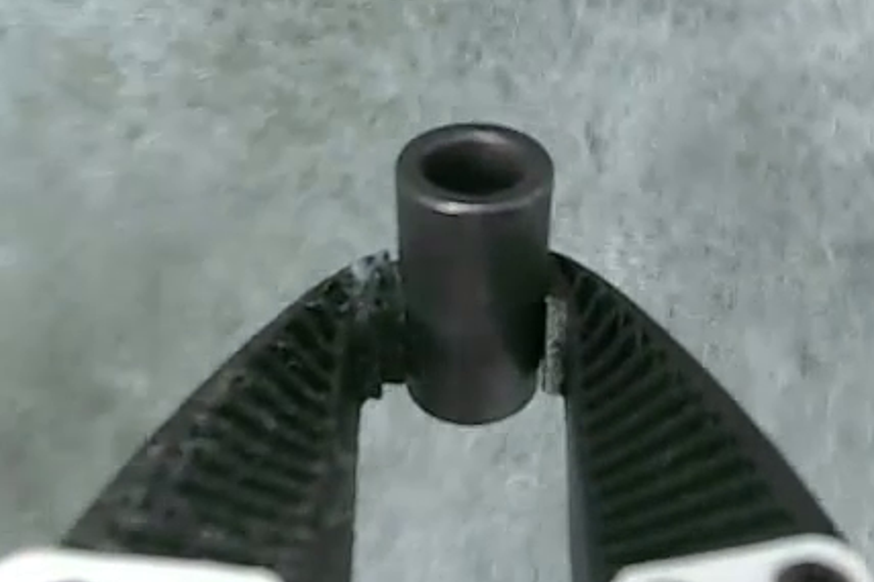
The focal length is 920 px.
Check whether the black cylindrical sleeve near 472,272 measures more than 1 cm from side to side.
Yes

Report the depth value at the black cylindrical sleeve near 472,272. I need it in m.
0.114 m, roughly.

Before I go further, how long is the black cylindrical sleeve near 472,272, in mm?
I'd guess 42 mm.

